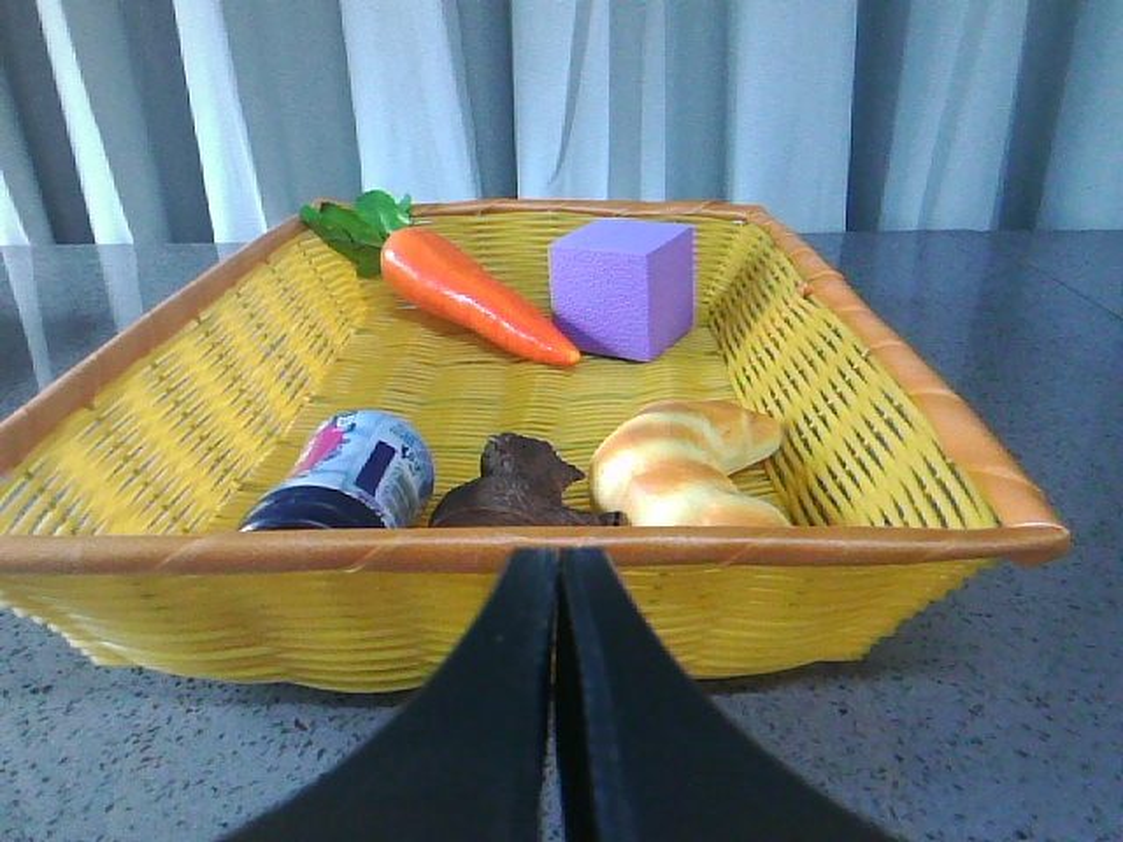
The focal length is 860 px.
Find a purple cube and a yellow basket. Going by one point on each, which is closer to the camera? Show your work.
Purple cube: pixel (622, 272), depth: about 44.1 cm
Yellow basket: pixel (134, 465), depth: about 29.3 cm
Compare the depths: 29.3 < 44.1
Closer: yellow basket
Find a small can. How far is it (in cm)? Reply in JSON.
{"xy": [360, 474], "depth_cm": 27.3}
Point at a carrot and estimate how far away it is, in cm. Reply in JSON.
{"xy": [423, 264], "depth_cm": 48.0}
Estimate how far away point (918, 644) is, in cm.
27.6
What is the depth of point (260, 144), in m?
0.716
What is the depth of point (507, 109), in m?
0.719
